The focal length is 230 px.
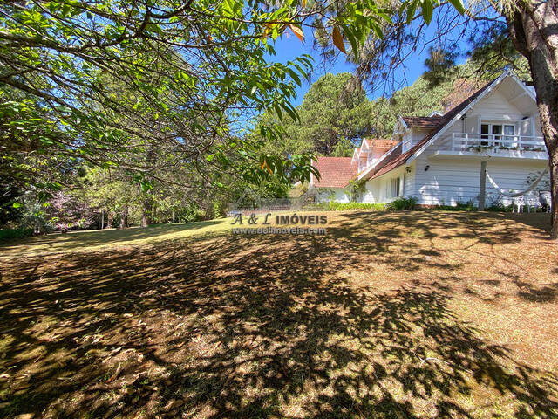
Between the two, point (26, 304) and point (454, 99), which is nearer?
point (26, 304)

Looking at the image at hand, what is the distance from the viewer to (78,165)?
3.75 m

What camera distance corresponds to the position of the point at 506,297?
10.7ft

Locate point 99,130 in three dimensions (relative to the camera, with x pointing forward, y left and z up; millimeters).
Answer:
(2729, 2122, 934)

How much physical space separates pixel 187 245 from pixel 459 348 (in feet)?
22.3

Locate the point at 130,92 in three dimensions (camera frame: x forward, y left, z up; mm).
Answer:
(4184, 2699, 2113)

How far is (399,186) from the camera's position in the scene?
1420 centimetres

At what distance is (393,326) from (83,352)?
3327 millimetres

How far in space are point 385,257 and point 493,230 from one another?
340 centimetres

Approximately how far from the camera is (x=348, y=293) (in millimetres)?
3506

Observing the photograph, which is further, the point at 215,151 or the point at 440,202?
the point at 440,202

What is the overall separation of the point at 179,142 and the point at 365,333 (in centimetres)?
321

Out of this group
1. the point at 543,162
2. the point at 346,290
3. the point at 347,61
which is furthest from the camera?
the point at 543,162

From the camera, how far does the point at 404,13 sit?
204 inches

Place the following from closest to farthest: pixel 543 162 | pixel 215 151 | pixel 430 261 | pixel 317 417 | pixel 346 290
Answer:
pixel 317 417 → pixel 215 151 → pixel 346 290 → pixel 430 261 → pixel 543 162

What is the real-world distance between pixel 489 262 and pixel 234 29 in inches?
214

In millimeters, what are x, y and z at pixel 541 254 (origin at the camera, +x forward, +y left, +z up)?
(4285, -4889, -835)

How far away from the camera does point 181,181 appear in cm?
487

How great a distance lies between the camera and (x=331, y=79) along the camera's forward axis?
95.7ft

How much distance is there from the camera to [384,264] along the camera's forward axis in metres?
4.50

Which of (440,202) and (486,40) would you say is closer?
(486,40)

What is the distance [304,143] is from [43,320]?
3022cm

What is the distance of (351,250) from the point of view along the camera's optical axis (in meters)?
5.41
